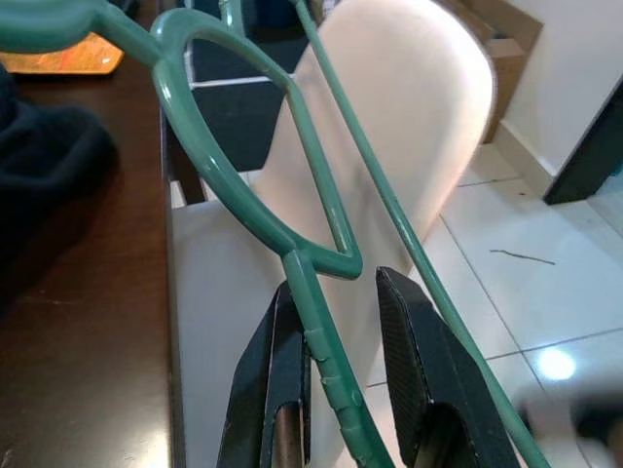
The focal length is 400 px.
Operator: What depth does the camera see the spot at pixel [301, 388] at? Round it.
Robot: 7 cm.
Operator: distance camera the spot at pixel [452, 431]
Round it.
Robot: 6 cm.
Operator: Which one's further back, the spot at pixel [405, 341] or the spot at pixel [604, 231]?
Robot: The spot at pixel [604, 231].
